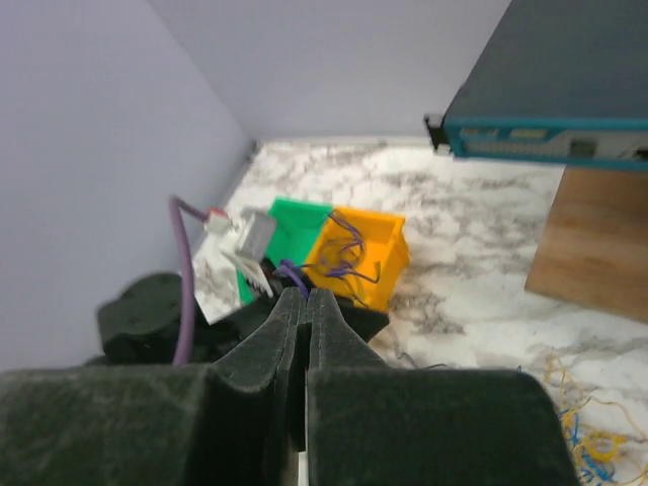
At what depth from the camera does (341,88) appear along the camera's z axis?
0.73 m

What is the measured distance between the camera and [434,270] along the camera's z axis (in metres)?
0.58

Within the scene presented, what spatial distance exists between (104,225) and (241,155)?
366 mm

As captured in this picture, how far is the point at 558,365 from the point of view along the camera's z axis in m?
0.46

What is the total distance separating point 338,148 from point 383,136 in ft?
0.31

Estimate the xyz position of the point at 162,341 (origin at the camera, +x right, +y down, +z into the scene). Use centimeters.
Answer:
(-11.1, 6.6, 26.9)

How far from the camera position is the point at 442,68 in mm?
605

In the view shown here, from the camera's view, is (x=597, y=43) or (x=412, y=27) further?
(x=412, y=27)

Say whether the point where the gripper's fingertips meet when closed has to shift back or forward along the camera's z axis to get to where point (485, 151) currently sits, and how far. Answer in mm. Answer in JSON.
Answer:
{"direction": "forward", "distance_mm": 171}

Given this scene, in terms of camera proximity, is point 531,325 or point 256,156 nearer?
point 531,325

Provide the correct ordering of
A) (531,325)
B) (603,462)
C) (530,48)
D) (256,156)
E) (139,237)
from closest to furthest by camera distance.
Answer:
(530,48) < (603,462) < (531,325) < (139,237) < (256,156)

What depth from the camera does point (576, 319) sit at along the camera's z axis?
47.3 cm

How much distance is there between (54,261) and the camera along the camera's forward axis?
2.157ft

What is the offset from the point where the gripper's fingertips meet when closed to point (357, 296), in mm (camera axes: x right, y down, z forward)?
(53, 57, 452)

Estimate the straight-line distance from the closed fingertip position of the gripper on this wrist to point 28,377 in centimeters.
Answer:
11.7

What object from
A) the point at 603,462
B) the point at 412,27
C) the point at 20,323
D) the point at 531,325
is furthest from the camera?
the point at 20,323

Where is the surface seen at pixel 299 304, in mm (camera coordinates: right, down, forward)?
(-8, 18, 123)

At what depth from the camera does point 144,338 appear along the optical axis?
0.865 ft

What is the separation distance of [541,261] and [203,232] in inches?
25.41

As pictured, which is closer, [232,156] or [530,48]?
[530,48]

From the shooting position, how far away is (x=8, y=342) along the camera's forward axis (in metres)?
0.62

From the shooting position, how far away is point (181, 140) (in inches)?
32.55

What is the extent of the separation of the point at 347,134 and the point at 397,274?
1.192ft

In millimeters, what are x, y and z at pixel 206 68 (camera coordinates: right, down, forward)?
(-254, -372, 831)

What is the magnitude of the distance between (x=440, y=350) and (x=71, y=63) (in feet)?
2.37

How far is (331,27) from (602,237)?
0.50 m

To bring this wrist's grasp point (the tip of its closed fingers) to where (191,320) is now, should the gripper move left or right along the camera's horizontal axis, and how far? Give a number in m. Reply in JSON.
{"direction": "left", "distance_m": 0.087}
